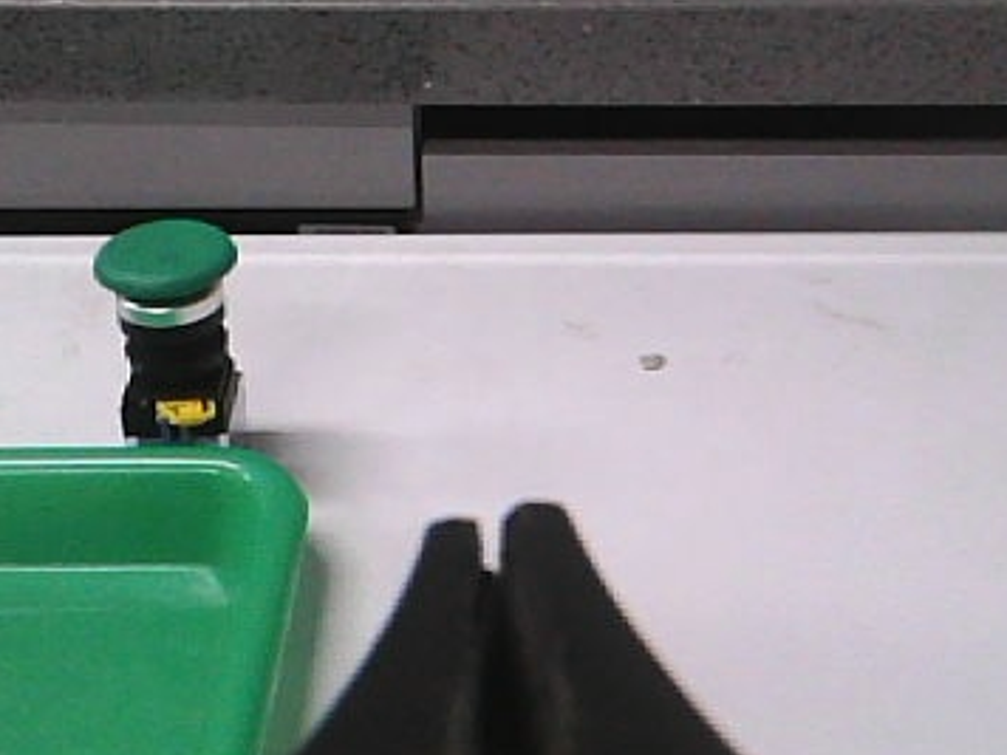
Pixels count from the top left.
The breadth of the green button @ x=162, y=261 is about 37 millimeters.
